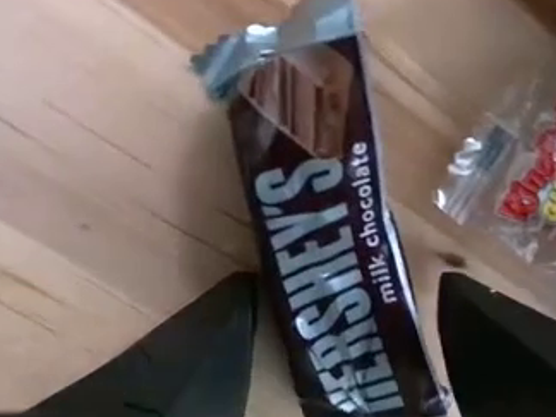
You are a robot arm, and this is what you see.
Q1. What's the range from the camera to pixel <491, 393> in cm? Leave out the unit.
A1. 8.1

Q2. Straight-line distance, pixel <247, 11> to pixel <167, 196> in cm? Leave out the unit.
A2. 3.5

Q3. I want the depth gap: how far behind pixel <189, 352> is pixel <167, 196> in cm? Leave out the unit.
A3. 2.6

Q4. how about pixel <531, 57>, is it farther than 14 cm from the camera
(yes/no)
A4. no

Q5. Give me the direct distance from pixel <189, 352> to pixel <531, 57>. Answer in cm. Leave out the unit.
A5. 8.1

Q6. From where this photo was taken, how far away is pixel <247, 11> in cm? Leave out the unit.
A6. 9.3

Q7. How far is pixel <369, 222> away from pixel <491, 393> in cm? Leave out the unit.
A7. 3.1

